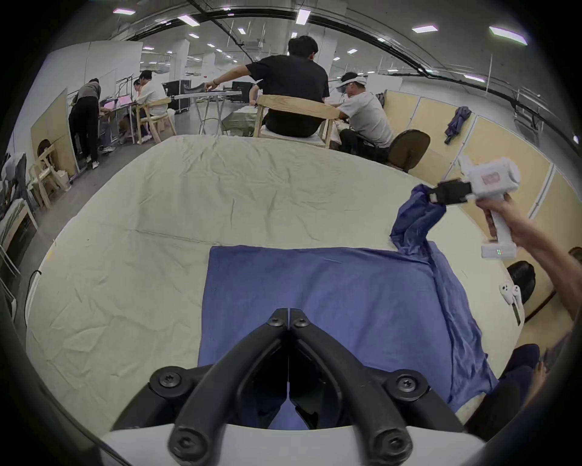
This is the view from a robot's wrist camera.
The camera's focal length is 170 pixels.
Pixel x=334, y=274 is at a depth of 28cm.
The segment joining pixel x=253, y=251 and pixel x=211, y=166 has a length of 35cm.
Measured point to point, pixel x=212, y=340 and pixel x=187, y=111 are 721cm apart.
